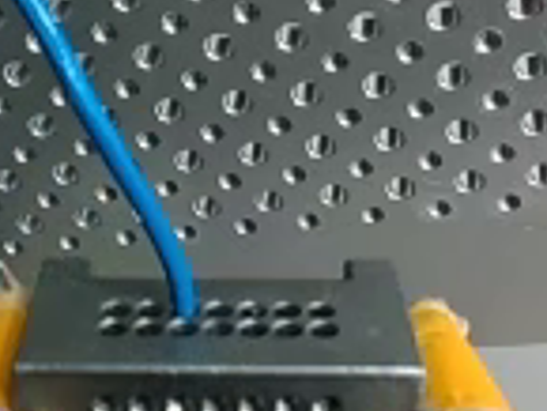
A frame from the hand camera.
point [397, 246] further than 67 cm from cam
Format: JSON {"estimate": false}
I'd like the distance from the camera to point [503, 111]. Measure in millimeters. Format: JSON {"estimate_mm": 315}
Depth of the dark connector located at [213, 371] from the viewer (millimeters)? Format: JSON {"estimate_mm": 109}
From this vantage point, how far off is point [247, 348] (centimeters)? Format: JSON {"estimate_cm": 11.1}
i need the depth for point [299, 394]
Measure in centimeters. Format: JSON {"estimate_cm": 11.0}
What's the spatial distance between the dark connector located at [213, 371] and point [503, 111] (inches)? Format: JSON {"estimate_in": 8.7}
